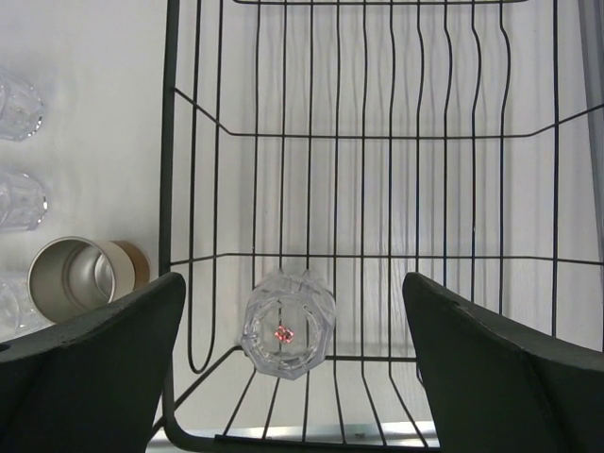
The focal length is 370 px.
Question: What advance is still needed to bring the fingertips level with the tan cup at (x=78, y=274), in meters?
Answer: 0.114

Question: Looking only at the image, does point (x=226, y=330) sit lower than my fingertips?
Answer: yes

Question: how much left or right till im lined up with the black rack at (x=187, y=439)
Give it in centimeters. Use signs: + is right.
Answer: -6.9

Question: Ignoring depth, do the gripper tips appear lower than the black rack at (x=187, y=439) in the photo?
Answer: no

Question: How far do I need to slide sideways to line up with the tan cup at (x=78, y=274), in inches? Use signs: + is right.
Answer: -8.3

